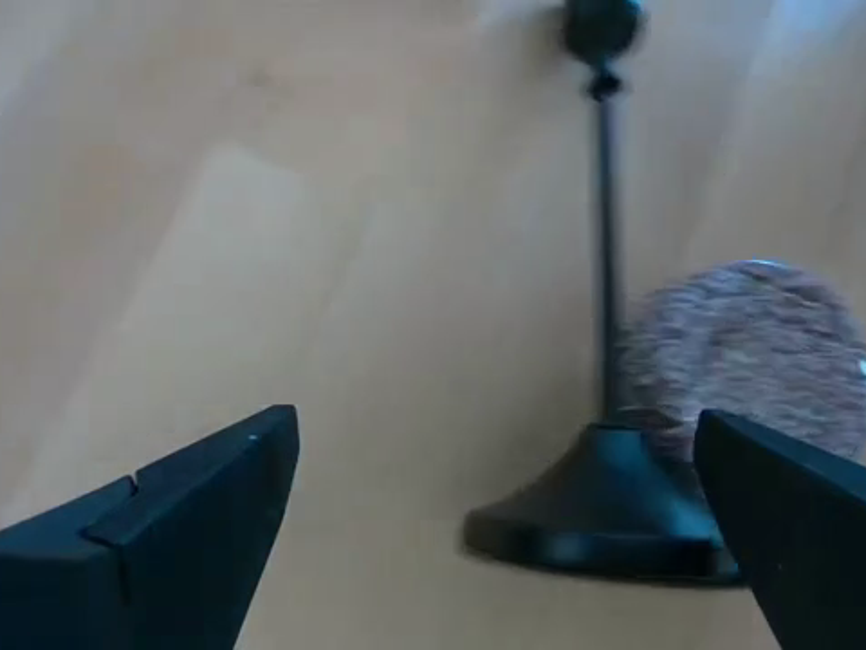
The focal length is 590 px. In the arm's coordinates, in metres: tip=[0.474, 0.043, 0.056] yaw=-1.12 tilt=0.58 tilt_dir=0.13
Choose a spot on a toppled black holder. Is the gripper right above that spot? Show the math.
Toppled black holder: pixel (601, 488)
Where the gripper would land: (437, 438)
Offset right in the image ≈ 0.027 m
Offset up in the image ≈ -0.011 m
Image right, in the arm's axes = (cos(yaw), sin(yaw)) = (cos(-1.12), sin(-1.12)) = (0.436, -0.900)
Image up, in the arm's axes = (-sin(yaw), cos(yaw)) = (0.900, 0.436)
Move = offset right × image right + offset up × image up = 0.027 × (0.436, -0.900) + (-0.011) × (0.900, 0.436) = (0.002, -0.029) m
Target = tip + move = (0.474, 0.043) + (0.002, -0.029) = (0.476, 0.014) m
Length of the move = √(0.002² + (-0.029)²) = 0.029 m
Lined up (within 0.02 m)? 0.029 ≥ 0.02, so no
